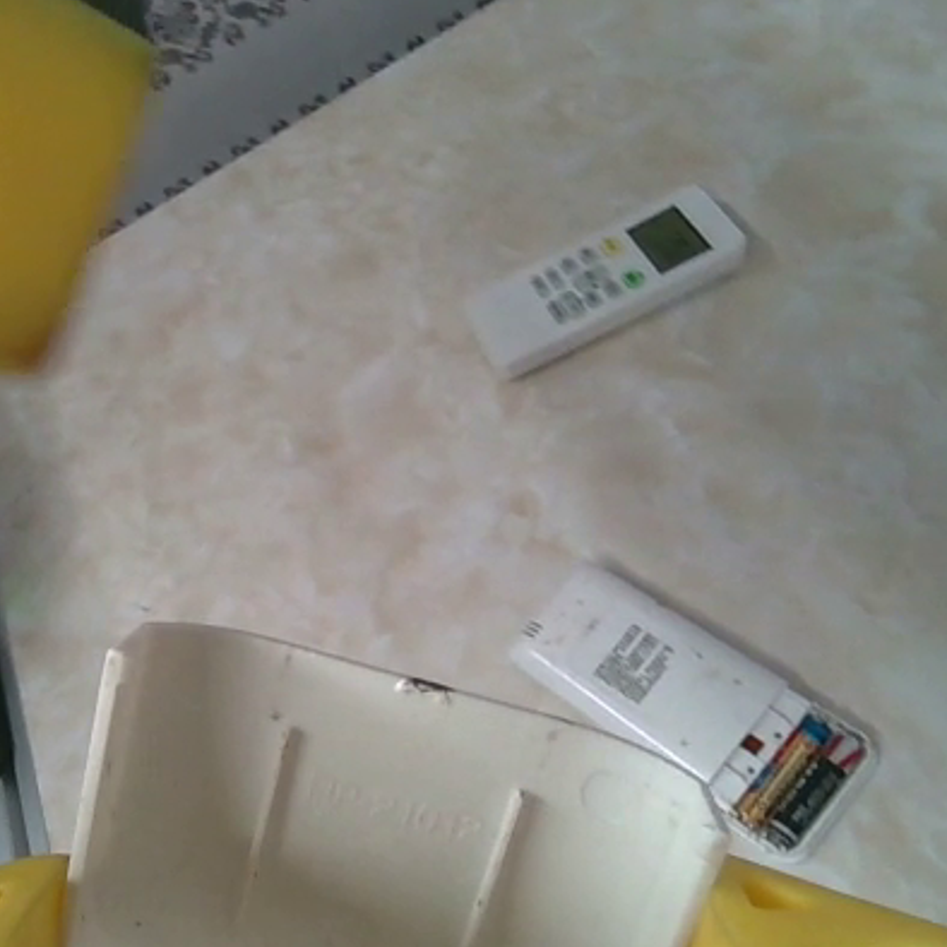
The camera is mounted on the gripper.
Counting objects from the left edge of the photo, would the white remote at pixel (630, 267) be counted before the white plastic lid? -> No.
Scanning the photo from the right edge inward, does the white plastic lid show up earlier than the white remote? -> No.
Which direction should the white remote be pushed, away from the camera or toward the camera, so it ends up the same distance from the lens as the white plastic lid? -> Toward the camera.
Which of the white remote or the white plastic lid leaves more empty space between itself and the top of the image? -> The white plastic lid.
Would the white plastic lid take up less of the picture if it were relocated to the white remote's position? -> Yes.
